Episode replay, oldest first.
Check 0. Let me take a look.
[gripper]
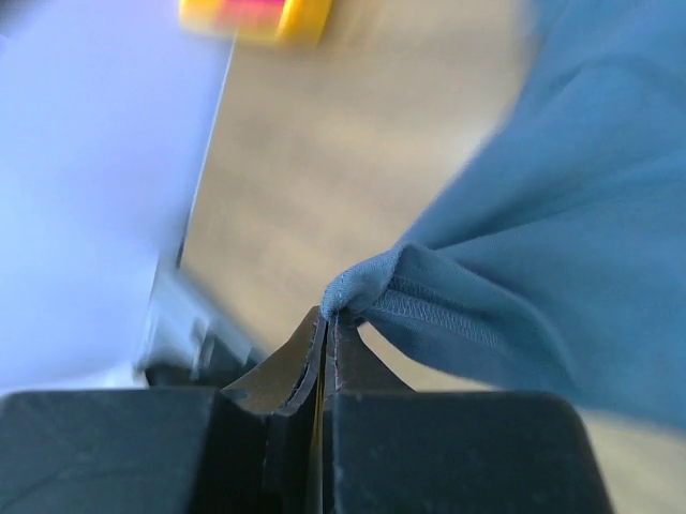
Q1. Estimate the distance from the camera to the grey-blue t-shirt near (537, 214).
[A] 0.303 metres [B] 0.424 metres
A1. [A]

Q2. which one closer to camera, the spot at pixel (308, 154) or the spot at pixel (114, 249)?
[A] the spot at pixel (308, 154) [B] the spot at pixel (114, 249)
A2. [A]

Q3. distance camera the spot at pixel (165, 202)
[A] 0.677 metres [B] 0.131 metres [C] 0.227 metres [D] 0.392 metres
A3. [A]

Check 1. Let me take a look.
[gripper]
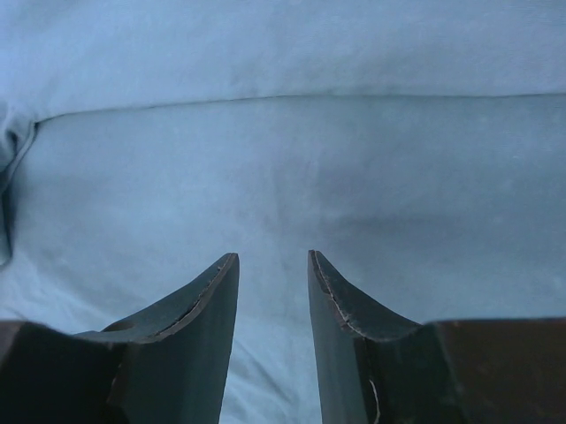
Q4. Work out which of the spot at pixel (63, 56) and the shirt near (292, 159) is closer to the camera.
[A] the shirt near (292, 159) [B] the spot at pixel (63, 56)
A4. [A]

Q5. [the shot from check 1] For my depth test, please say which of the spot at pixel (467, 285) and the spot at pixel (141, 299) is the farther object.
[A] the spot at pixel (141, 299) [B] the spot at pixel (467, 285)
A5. [A]

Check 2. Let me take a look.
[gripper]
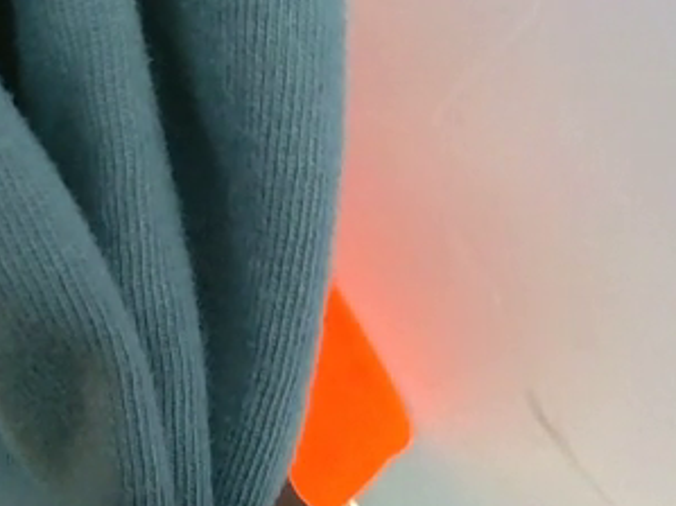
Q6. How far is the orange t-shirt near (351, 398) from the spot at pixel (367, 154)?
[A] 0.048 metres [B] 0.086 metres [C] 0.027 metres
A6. [B]

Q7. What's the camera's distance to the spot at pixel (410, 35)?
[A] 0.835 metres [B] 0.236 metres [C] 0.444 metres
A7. [B]

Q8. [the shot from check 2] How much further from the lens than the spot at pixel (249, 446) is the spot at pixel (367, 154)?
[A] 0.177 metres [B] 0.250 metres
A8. [A]

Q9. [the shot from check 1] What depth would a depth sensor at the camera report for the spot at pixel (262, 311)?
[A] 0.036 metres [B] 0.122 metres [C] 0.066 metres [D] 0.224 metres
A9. [D]

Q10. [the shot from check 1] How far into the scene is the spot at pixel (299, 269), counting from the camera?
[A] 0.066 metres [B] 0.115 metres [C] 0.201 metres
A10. [C]

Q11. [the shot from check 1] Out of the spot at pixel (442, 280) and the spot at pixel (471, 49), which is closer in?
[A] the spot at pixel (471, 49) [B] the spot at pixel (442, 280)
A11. [A]

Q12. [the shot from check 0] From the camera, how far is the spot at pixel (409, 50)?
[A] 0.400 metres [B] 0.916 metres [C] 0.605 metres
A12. [A]

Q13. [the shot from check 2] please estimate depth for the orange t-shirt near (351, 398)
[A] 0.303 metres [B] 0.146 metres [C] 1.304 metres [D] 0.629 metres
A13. [A]

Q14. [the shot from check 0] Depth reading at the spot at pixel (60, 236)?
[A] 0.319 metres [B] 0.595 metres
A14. [B]

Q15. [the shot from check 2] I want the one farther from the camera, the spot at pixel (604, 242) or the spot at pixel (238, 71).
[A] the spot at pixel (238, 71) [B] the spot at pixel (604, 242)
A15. [B]

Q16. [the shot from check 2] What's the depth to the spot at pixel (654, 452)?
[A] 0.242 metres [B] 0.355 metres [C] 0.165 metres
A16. [A]

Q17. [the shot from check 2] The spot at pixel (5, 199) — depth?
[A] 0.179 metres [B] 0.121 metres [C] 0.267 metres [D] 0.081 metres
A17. [D]

